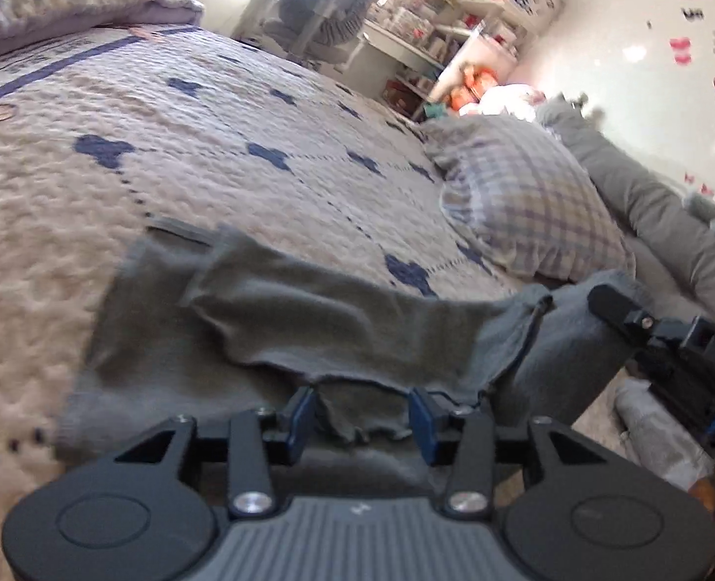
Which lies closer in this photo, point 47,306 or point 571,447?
point 571,447

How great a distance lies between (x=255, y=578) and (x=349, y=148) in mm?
619

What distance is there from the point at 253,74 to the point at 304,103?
0.136 meters

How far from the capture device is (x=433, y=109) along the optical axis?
1.731 meters

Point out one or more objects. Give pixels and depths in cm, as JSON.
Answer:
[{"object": "quilted cream bed", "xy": [167, 158], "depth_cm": 29.3}, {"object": "dark grey knitted garment", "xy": [286, 316], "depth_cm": 19.7}]

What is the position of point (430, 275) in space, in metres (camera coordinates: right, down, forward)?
(0.078, -0.017, 0.393)

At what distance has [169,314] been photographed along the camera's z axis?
172 mm

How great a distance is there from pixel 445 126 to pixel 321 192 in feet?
2.306

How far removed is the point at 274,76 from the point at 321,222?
0.590 m

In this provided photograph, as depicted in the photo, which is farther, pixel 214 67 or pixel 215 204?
pixel 214 67

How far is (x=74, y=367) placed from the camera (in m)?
0.134

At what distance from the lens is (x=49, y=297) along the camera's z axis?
0.475 feet

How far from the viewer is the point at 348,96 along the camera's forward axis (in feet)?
3.084

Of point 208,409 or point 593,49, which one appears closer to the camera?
point 208,409

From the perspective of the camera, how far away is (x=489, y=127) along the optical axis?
2.707 feet

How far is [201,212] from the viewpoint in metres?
0.262

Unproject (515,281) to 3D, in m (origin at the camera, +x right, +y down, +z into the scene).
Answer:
(0.261, -0.017, 0.568)

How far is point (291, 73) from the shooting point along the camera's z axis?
845 millimetres
